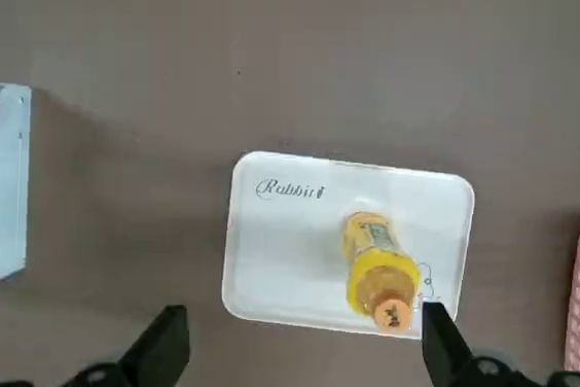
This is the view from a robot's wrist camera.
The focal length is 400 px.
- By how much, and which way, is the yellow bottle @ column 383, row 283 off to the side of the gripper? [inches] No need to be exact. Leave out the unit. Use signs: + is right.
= +2
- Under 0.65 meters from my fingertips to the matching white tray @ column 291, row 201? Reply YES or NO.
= YES
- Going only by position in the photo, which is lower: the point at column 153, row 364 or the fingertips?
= the point at column 153, row 364
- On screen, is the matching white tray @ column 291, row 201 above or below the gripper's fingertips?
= above
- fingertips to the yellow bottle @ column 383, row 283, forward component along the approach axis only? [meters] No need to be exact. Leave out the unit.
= 0.16
